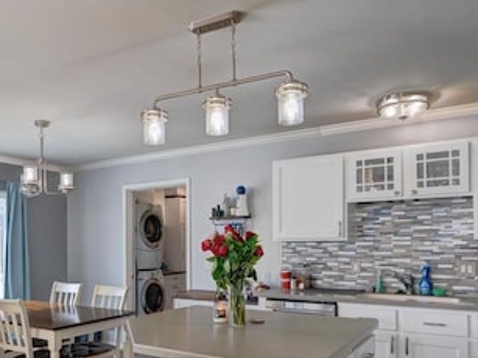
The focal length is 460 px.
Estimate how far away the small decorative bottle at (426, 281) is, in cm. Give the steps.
Edge pixels: (425, 263), (425, 295)
True size ≈ 26.1 cm
Size in the image = 295 - 263 = 32 px
Distance from the camera = focal length · true size / size in the image = 460 · 26.1 / 32 = 375.2 cm
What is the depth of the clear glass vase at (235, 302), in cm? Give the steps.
Edge pixels: (236, 284), (237, 326)
True size ≈ 20.6 cm
Size in the image = √((237 - 236)² + (326 - 284)²) = 42 px
Distance from the camera = focal length · true size / size in the image = 460 · 20.6 / 42 = 225.6 cm
